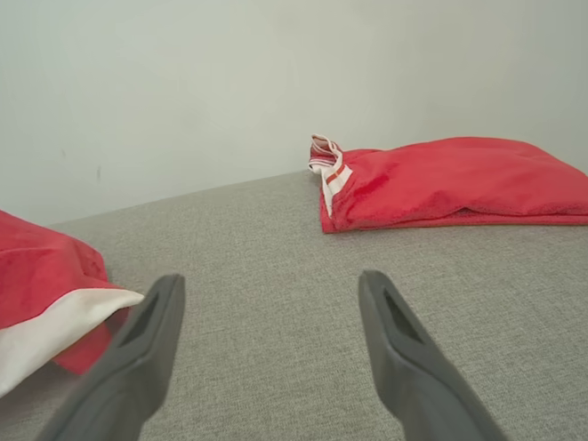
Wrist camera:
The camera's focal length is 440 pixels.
From the viewpoint of this photo, the surface at (x=373, y=254) is 303 mm away.
From the viewpoint of this photo, the surface at (x=69, y=310) is 221 mm away.
From the viewpoint of this photo, the surface at (x=396, y=228) is 328 mm away.
